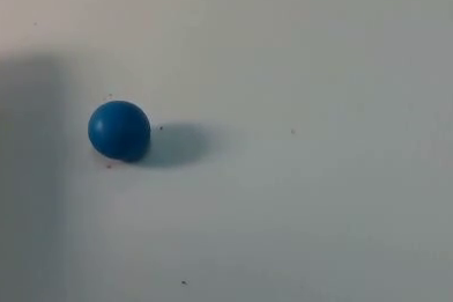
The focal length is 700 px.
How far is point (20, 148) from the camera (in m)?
0.535
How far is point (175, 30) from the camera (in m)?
0.598
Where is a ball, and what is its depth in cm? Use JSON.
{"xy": [119, 130], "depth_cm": 48.0}
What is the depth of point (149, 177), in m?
0.500
